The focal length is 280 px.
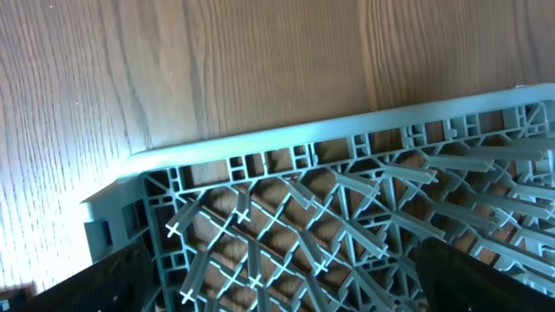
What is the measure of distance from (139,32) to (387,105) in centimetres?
28.2

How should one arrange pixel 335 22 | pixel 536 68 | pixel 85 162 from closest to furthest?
pixel 85 162, pixel 335 22, pixel 536 68

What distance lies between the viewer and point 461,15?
0.33 m

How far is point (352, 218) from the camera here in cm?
31.0

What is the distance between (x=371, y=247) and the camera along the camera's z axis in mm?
288

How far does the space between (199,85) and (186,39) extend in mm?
50

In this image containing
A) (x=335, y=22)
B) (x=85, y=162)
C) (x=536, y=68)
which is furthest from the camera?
(x=536, y=68)

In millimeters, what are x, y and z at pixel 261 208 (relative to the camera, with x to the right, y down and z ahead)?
(-19, 55, 301)

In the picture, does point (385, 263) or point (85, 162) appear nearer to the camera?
point (85, 162)

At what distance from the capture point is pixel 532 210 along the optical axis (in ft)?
0.99

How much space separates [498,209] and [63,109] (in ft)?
1.61

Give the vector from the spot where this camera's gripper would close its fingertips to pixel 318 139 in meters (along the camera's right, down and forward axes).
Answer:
(0.041, -0.050, 0.192)

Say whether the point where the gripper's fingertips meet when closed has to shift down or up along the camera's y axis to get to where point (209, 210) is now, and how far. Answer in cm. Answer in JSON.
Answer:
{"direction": "down", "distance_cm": 2.4}

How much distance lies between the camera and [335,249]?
0.31 metres

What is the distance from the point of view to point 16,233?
0.28 m

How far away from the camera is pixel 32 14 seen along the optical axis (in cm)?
28.0

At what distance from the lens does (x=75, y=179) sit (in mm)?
289

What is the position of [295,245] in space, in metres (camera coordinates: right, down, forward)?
(0.018, 0.098, 0.310)

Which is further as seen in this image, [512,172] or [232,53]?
[512,172]

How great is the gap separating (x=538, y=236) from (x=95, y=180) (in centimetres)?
50.0

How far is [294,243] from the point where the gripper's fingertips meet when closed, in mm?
225

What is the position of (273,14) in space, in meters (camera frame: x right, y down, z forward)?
(-0.006, -0.156, 0.307)

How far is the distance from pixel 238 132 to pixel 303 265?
0.16 metres

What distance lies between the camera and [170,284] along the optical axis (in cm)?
29.2

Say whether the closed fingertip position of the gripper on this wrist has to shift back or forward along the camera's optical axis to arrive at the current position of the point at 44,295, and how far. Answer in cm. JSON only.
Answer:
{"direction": "back", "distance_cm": 3.6}

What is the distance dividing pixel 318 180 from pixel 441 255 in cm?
23.6

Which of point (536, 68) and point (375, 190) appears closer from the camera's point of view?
point (375, 190)
